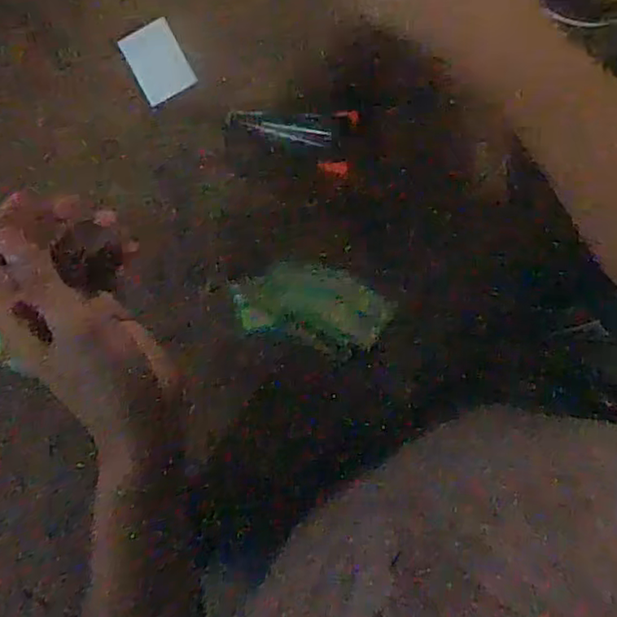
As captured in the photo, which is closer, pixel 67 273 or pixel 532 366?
pixel 67 273

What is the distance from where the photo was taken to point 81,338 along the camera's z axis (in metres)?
0.358

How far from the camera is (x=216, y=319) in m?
0.425

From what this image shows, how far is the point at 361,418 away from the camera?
43.8 cm

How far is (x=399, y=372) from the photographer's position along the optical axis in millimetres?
435

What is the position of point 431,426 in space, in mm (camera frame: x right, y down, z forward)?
(85, 82, 434)

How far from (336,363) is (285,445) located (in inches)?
2.63

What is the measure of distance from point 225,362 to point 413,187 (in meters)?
0.174

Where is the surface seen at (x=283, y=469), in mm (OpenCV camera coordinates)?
(-17, 111, 429)

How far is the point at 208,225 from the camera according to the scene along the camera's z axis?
0.428 meters

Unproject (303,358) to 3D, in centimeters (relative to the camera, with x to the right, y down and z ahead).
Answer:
(-0.4, 3.5, 43.6)

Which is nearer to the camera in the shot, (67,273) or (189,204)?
(67,273)

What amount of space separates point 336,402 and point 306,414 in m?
0.023

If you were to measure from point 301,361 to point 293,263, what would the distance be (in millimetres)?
69

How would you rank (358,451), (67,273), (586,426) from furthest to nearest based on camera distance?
(358,451) > (586,426) > (67,273)

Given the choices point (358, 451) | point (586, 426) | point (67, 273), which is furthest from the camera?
point (358, 451)

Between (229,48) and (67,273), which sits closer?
(67,273)

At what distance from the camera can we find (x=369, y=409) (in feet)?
1.435

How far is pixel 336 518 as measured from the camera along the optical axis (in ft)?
1.411

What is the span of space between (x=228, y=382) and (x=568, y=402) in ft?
0.736

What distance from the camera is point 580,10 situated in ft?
1.300

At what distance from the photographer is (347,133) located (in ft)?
1.384

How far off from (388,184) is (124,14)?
8.57 inches
